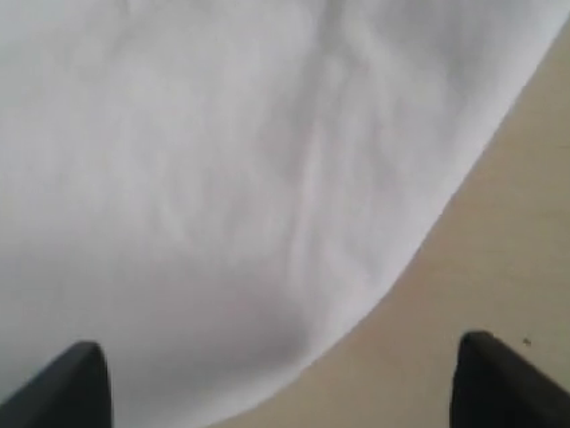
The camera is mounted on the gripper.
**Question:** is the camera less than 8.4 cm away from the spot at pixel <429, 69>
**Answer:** no

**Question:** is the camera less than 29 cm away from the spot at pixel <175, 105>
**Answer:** yes

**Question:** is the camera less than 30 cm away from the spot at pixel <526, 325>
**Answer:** yes

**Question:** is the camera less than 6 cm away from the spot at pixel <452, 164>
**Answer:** no

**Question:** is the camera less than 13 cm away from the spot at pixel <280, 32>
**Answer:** no

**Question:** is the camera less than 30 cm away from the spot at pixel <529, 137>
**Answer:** yes

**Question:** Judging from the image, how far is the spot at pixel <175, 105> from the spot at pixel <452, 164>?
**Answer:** 7.2 cm

